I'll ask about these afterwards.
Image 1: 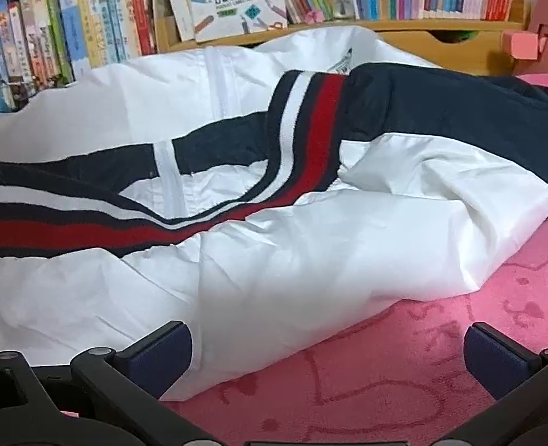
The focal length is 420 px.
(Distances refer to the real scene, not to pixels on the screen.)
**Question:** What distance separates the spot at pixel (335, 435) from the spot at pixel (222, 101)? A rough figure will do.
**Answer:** ~254 mm

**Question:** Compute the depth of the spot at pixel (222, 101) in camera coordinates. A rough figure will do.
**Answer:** ~319 mm

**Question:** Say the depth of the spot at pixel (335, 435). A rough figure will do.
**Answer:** ~135 mm

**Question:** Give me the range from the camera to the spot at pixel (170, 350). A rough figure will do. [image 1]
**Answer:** ~113 mm

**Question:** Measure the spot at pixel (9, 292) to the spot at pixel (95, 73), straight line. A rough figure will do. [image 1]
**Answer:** ~209 mm

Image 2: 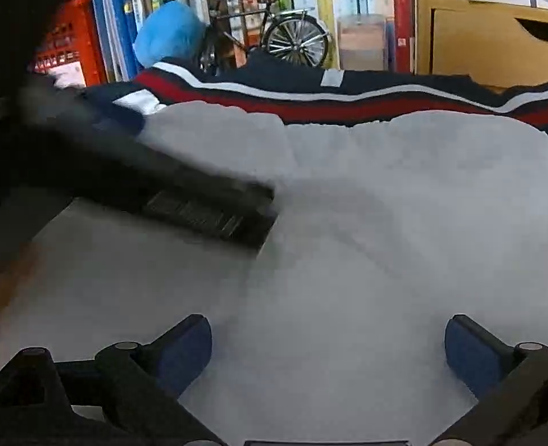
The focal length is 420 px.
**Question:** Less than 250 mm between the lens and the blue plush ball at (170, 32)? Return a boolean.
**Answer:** False

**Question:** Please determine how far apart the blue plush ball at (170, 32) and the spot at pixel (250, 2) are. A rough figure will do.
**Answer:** ~92 mm

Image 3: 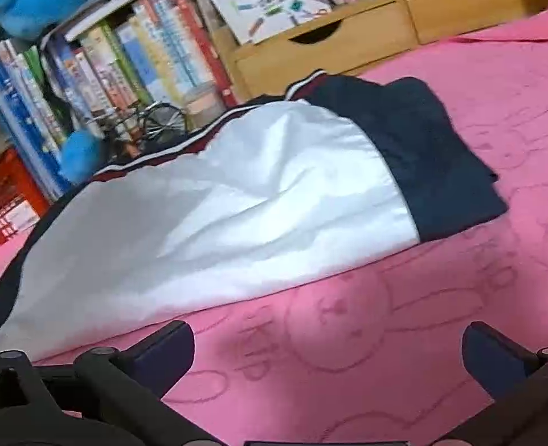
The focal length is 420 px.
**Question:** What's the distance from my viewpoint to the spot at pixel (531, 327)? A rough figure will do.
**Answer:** ~152 mm

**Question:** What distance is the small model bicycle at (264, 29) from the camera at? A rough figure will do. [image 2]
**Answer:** ~421 mm

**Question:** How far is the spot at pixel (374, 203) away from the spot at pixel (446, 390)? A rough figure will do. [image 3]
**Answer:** ~125 mm

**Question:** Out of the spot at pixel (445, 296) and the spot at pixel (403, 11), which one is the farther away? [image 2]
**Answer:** The spot at pixel (403, 11)

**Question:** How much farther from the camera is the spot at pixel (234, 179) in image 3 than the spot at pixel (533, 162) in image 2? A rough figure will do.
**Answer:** 207 mm

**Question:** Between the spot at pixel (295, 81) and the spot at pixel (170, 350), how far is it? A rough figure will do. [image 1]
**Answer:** ~191 mm

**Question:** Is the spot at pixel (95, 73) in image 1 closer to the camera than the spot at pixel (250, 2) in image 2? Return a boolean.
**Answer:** True

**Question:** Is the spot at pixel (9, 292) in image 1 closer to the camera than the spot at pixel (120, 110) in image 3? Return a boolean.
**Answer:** True

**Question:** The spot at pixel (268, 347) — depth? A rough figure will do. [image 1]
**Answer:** ~158 mm

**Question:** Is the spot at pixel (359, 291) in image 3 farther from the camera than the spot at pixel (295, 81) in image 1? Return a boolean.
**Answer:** False

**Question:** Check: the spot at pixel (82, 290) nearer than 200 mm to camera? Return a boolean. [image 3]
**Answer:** False

